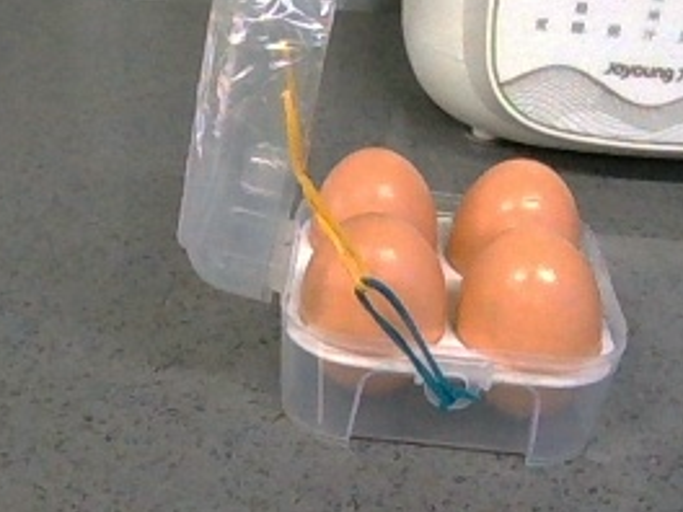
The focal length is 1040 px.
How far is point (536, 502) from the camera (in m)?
0.292
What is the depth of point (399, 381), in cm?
29.5
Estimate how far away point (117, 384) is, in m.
0.331
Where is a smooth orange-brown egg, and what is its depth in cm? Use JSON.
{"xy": [516, 192], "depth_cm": 32.8}
